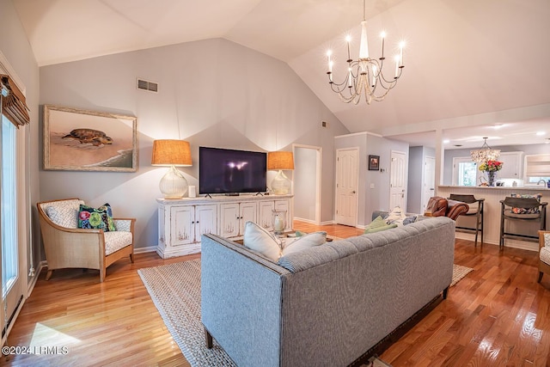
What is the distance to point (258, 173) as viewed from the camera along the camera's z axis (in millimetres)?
5105

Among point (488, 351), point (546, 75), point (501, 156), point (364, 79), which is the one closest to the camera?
point (488, 351)

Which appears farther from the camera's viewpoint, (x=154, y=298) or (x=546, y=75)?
(x=546, y=75)

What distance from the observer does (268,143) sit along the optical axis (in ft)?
18.0

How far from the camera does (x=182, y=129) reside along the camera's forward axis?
4348mm

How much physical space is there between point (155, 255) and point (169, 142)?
1744 millimetres

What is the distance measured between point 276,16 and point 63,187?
13.2 ft

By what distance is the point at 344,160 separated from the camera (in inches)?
262

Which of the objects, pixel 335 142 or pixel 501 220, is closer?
pixel 501 220

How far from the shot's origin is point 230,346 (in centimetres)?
151

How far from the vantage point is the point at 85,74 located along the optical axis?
350 centimetres

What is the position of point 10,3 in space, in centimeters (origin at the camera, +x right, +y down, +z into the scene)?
(-211, -143, 204)

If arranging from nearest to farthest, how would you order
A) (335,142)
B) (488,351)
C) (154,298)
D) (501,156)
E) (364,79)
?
(488,351) < (154,298) < (364,79) < (335,142) < (501,156)

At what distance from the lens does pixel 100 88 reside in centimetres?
362

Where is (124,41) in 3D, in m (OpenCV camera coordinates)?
(-2.03, -1.91, 3.43)

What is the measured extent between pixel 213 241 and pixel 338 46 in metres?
4.72

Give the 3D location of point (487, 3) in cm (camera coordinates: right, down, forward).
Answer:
(282, -240, 339)

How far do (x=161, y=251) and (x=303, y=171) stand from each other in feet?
14.6

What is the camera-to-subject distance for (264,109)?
5.41 metres

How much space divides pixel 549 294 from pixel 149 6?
17.3 feet

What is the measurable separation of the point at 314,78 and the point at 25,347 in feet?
20.1

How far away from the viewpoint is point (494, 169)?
17.9 ft

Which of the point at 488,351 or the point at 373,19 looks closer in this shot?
the point at 488,351
